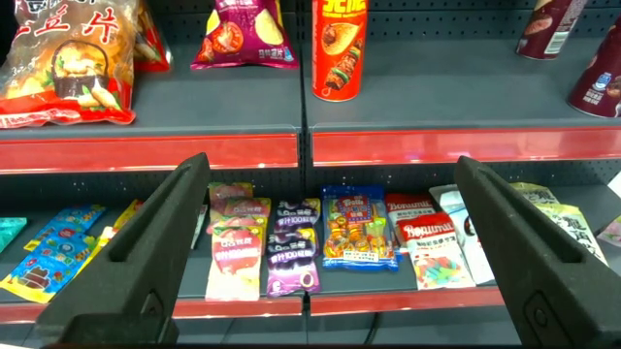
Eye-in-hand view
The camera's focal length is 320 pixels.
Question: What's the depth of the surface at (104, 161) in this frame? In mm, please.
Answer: roughly 373 mm

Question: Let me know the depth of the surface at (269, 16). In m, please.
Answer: roughly 0.474 m

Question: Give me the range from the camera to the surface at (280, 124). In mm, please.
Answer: roughly 374 mm

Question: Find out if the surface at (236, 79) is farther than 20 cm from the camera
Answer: yes

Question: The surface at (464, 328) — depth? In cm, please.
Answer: roughly 102.0 cm

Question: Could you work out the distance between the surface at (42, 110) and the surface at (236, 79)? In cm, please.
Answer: roughly 24.3 cm

